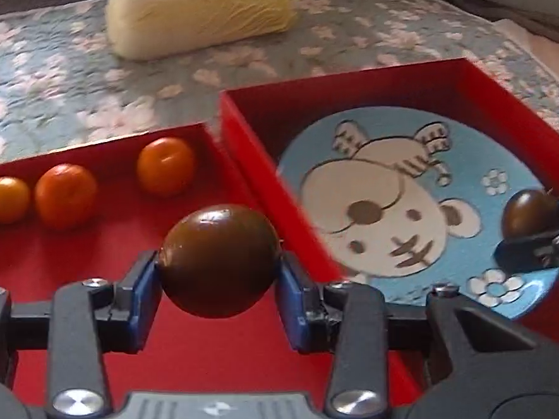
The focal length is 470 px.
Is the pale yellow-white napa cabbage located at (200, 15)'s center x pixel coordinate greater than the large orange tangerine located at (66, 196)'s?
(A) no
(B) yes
B
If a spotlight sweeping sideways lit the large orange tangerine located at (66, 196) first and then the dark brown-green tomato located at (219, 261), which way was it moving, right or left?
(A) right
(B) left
A
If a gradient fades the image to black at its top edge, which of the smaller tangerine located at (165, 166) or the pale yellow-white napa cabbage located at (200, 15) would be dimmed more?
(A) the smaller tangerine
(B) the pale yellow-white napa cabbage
B
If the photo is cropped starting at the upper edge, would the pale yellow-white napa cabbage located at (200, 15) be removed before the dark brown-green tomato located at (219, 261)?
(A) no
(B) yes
B
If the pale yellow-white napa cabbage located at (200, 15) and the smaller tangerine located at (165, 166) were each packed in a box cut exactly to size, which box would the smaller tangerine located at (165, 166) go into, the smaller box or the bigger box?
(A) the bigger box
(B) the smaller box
B
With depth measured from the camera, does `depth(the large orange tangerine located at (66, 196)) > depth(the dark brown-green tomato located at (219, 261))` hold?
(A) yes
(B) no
A
